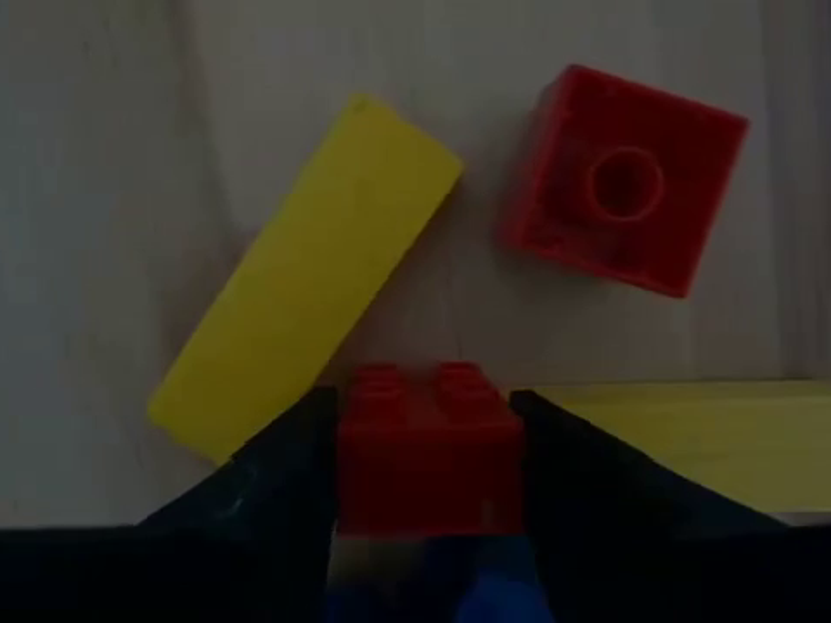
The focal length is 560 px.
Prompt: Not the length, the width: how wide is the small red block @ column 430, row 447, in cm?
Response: 2.8 cm

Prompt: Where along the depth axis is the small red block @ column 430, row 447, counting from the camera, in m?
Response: 0.085 m

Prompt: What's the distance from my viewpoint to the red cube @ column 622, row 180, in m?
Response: 0.091 m

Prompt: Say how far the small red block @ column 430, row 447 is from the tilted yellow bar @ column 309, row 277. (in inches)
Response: 1.4 in

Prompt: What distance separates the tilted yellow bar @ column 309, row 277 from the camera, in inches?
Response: 3.9 in

